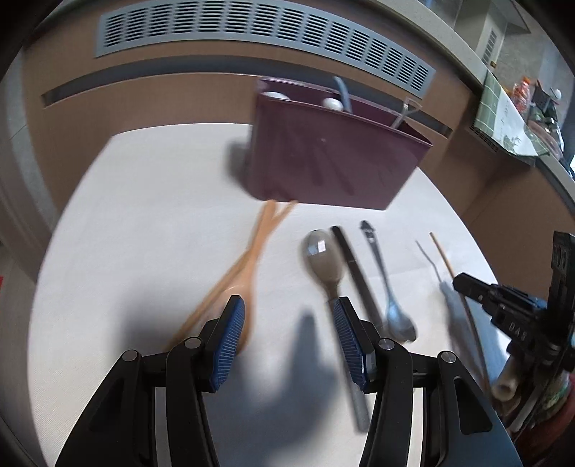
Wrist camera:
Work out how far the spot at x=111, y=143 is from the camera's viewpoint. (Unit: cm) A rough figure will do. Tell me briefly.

The spot at x=111, y=143 lies at roughly 23 centimetres from the camera.

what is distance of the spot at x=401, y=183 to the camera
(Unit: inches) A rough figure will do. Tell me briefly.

Looking through the camera, the spot at x=401, y=183 is about 9 inches away.

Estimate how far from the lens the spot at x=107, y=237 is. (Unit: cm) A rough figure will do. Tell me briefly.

Relative to the camera, the spot at x=107, y=237 sits at a depth of 15 centimetres.

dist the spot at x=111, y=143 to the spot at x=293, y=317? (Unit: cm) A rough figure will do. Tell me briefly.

The Euclidean distance from the spot at x=111, y=143 to the spot at x=293, y=317 measures 35 centimetres.

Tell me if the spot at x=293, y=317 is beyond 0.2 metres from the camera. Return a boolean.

False

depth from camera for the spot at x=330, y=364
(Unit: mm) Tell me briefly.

Measured from the camera, the spot at x=330, y=364 is 133 millimetres away.

